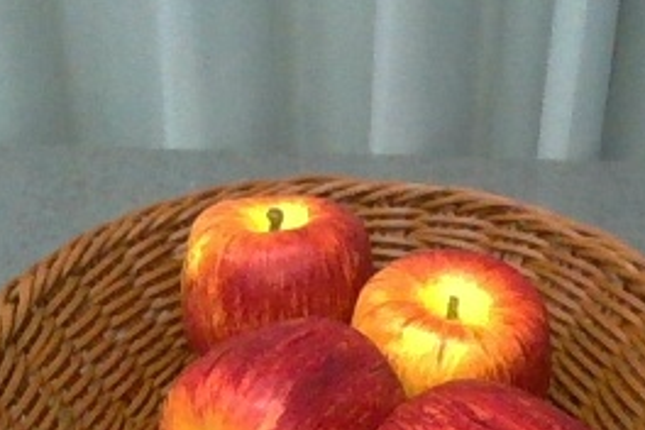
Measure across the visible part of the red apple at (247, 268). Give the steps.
Physical span: about 6.6 cm
Edges: (181, 282), (370, 243)
Span in the image = sqrt((370 - 181)^2 + (282 - 243)^2) = 193 px
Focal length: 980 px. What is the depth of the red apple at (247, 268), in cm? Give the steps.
Depth = focal length * physical span / span in the image = 980 * 6.6 / 193 = 33.5 cm
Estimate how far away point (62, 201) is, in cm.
55.3
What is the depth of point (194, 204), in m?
0.383
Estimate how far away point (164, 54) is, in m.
0.602
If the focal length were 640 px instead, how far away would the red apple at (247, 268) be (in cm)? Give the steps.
Depth = focal length * physical span / span in the image = 640 * 6.6 / 193 = 21.9 cm
